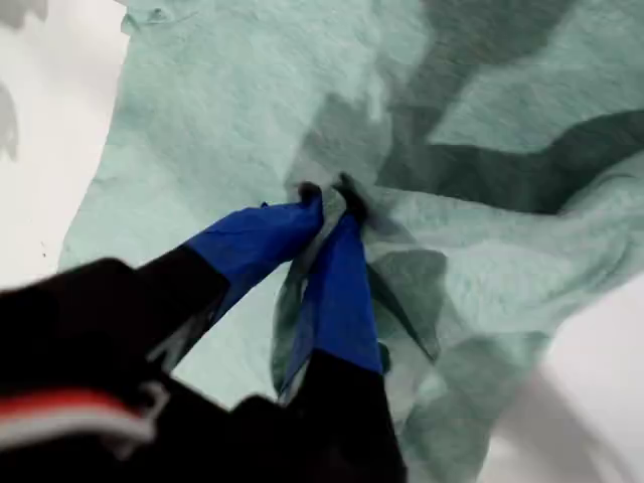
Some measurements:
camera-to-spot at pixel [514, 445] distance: 7.6in.
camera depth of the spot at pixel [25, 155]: 12.6in.
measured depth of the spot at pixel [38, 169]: 12.4in.
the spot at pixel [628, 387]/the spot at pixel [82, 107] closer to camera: The spot at pixel [628, 387].
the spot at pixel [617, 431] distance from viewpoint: 6.8in.
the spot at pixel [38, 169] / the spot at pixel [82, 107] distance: 2.7in.
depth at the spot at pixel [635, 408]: 6.6in.
